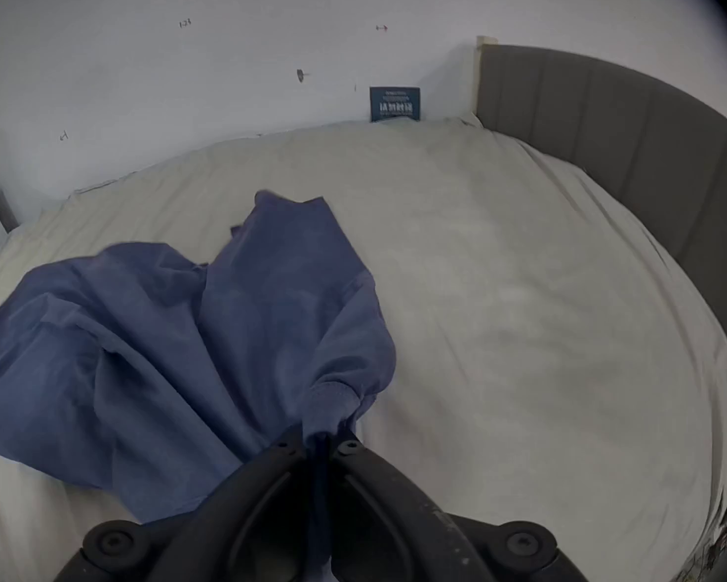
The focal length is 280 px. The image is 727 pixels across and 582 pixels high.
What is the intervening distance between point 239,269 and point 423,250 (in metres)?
0.186

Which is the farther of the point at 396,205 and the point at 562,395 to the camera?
the point at 396,205

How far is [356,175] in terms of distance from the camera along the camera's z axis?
43.7 centimetres

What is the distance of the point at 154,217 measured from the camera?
0.381 m

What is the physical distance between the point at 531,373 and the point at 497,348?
0.122ft

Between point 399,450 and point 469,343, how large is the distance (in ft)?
0.340

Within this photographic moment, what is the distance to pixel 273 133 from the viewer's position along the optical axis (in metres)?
0.833

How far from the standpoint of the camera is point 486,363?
8.20 inches

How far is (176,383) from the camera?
16.0 centimetres

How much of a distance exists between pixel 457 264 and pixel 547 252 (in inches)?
5.07

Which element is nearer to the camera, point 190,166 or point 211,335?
point 211,335

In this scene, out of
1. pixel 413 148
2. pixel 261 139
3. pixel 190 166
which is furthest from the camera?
pixel 261 139

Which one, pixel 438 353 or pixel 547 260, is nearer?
pixel 438 353

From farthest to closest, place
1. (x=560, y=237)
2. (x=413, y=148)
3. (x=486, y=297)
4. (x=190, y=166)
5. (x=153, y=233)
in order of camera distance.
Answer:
(x=190, y=166) → (x=413, y=148) → (x=153, y=233) → (x=560, y=237) → (x=486, y=297)

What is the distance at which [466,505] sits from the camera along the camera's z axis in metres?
0.139

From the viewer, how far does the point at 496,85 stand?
0.643 metres

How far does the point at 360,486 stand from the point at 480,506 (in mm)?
136

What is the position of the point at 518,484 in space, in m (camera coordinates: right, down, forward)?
(0.112, 0.128, 0.145)

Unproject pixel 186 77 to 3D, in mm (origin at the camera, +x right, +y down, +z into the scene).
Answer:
(-539, -717, 616)

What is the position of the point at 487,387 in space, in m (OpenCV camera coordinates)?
(0.096, 0.071, 0.195)

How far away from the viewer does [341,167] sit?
46.8 cm

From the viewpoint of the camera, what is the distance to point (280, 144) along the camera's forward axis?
2.071ft

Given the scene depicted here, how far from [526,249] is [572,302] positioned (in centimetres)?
8.3
